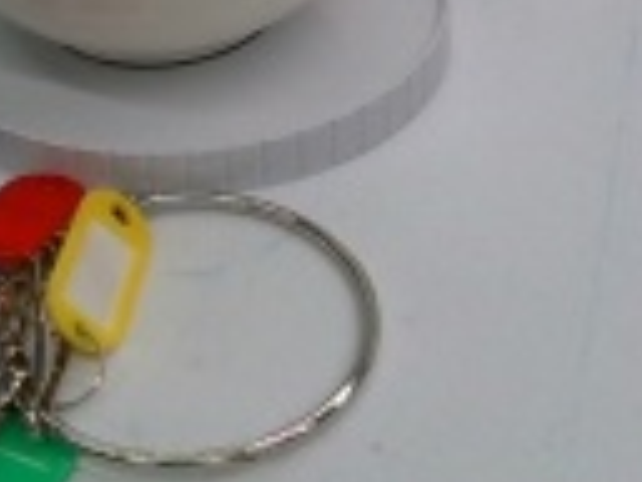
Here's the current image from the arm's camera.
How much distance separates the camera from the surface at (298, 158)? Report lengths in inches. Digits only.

11.6

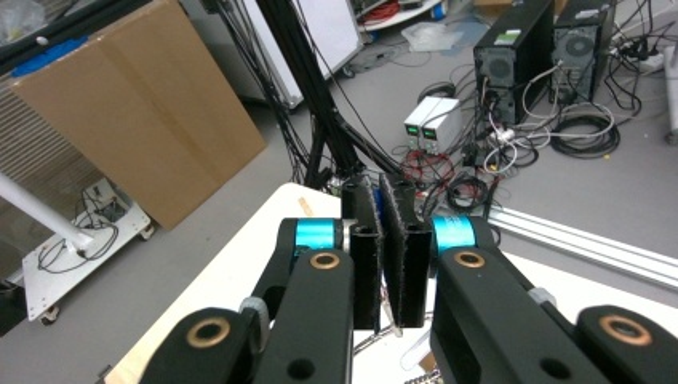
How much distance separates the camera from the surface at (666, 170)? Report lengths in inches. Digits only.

43.3

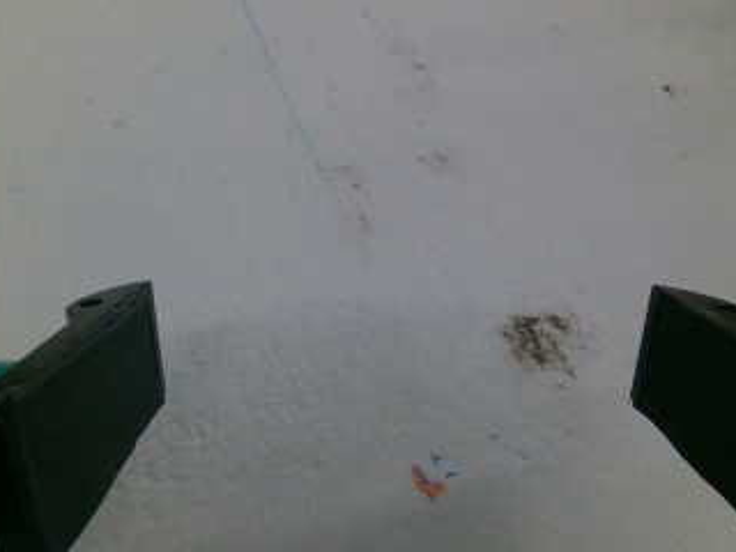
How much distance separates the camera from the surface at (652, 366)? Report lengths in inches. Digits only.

3.7

